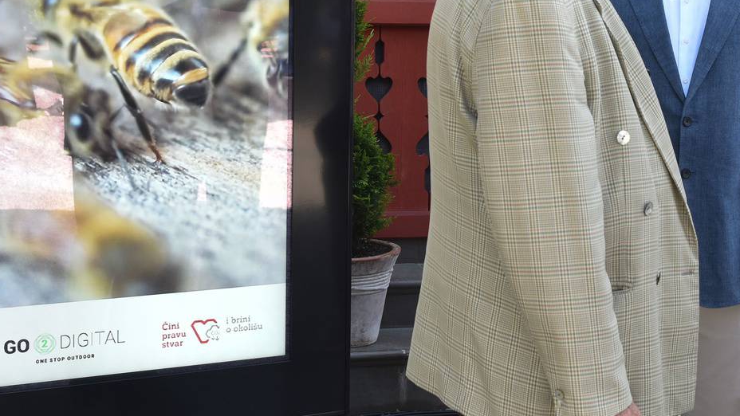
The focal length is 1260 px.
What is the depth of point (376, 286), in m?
4.512
